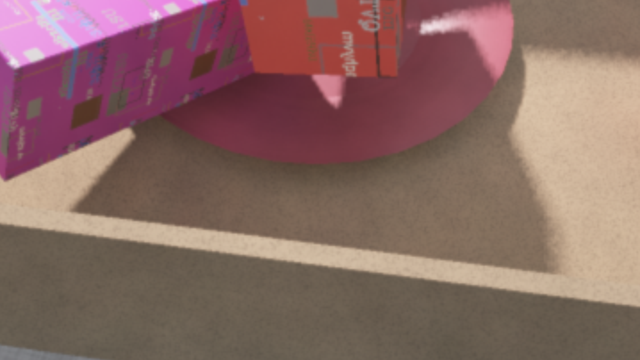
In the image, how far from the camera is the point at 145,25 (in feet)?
1.154

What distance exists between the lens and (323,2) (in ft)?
1.127

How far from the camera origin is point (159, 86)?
39.8cm

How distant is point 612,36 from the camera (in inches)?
20.48

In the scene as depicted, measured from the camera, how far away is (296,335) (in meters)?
0.335

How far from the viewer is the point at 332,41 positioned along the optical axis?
1.185 feet

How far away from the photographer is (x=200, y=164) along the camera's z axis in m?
0.443

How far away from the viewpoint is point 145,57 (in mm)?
370

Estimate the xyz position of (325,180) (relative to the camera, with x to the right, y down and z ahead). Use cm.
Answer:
(0.2, -0.1, 44.3)

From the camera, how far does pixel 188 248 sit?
283 mm

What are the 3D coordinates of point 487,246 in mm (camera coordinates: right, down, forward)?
(86, 33, 428)
